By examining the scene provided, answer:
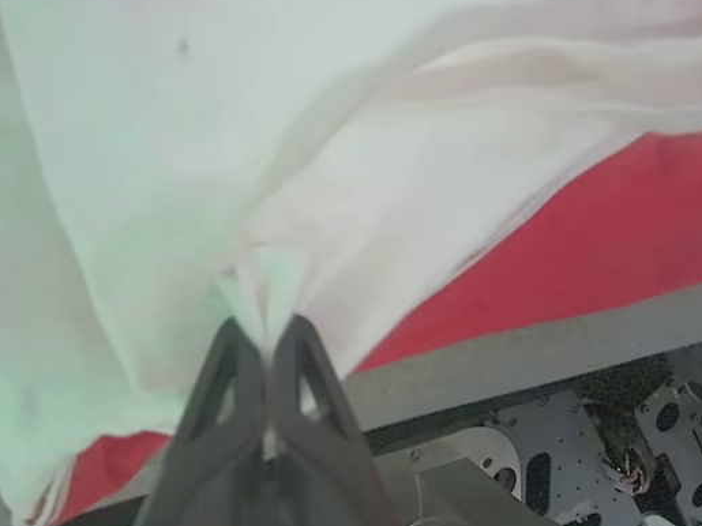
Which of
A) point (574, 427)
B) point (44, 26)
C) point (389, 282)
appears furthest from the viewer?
point (574, 427)

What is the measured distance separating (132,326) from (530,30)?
0.095 meters

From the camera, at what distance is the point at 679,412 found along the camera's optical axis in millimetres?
557

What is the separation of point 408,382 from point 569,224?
0.064 metres

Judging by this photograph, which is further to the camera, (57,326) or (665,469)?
(665,469)

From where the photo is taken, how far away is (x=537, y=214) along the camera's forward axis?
0.523ft

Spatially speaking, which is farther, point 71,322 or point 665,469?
point 665,469

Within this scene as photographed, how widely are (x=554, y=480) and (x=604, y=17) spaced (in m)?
0.473

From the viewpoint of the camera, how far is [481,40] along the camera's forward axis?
0.129m

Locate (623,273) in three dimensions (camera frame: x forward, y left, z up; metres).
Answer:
(0.189, -0.073, -0.002)

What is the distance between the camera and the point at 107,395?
0.418 feet

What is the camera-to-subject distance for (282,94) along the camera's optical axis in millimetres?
116

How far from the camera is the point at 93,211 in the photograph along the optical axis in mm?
110

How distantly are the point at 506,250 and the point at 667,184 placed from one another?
1.91 inches

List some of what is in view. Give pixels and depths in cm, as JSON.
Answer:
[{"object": "white sleeve", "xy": [226, 93], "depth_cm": 11.3}]

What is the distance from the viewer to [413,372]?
0.197 metres

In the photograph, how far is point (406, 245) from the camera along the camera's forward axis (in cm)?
13.8

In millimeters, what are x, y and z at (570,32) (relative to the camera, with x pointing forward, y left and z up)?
(137, -44, 47)
